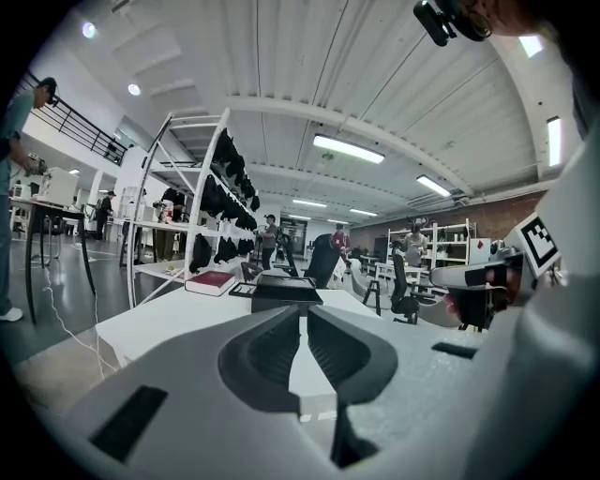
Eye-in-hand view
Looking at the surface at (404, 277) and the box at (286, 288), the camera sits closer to the box at (286, 288).
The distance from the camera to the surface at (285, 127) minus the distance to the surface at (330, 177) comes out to -1.52 m.
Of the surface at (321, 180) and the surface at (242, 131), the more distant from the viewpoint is the surface at (321, 180).
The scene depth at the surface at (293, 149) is 2.55 m.
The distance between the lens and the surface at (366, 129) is 1.60 m.
